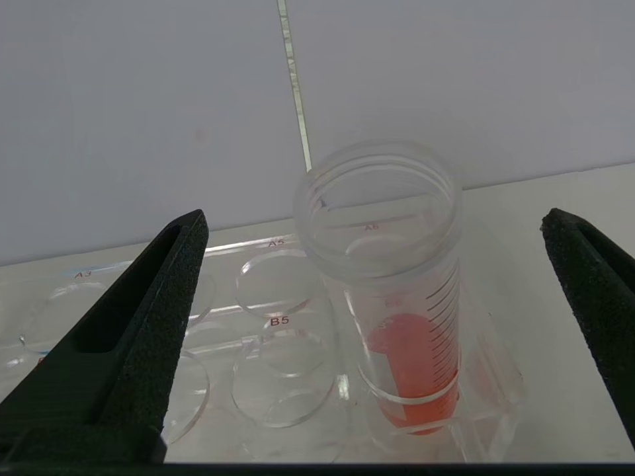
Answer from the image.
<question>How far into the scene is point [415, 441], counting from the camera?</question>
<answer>Estimated at 188 mm.</answer>
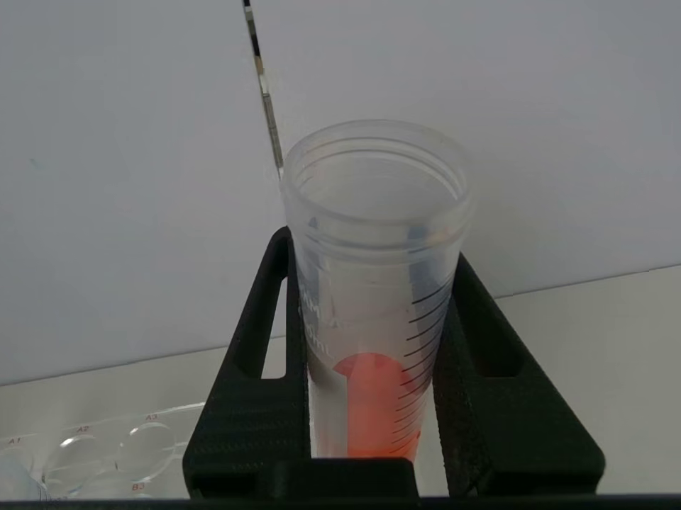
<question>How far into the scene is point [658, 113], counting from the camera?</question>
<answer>Estimated at 303 mm.</answer>
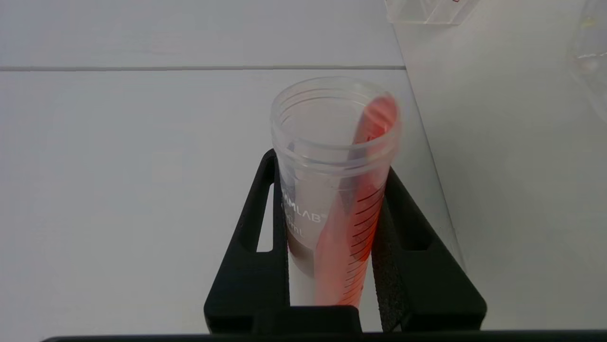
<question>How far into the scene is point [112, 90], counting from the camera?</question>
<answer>Estimated at 327 mm.</answer>
